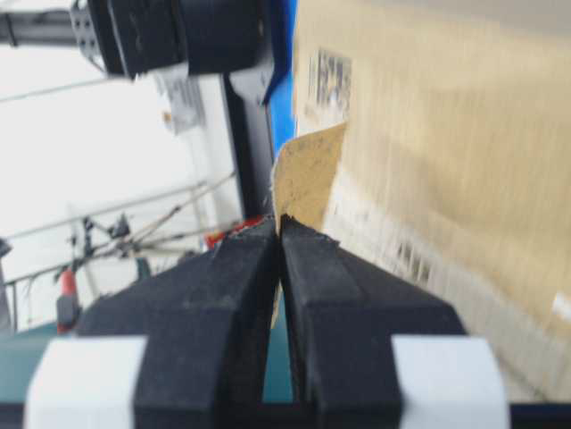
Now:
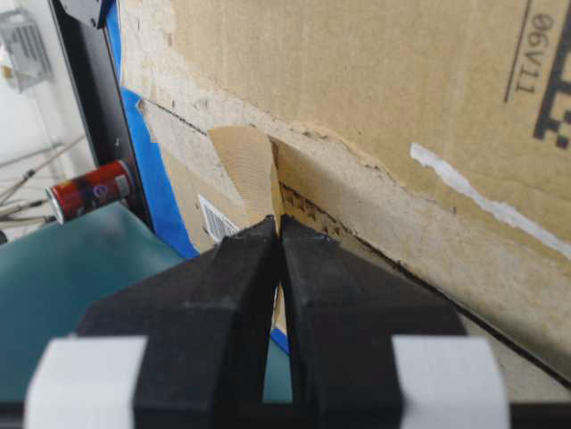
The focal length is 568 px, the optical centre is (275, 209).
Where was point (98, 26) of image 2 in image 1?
[262, 105]
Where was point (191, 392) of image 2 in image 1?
on the gripper
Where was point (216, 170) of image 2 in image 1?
hidden
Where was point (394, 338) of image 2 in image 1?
on the gripper
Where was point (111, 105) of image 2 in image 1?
[263, 169]
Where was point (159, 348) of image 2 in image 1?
on the gripper
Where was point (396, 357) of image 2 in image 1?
on the gripper
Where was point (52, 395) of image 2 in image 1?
on the gripper
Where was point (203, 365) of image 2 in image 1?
on the gripper
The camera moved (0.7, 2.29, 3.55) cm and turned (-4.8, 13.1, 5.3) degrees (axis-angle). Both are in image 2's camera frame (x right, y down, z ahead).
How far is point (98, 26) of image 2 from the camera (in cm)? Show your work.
In image 1: (262, 105)
Lens distortion: small
Corrected for the turn = (262, 105) rotated by (4.8, -13.1, -5.3) degrees = (115, 58)
Disparity in y = 58 - 26 = 32 px
Pixels from centre = 58 - 209 = -151 px
Depth = (focal length × move down - pixels from centre × move ahead) / disparity = (568 × 2.29 - (-151) × 3.55) / 32 = (1300.72 - (-536.05)) / 32 = 1836.77 / 32 = 57.4 cm
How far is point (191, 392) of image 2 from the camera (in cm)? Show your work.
In image 1: it moves with the camera, so can't triangulate
Depth ≈ 6.2 cm
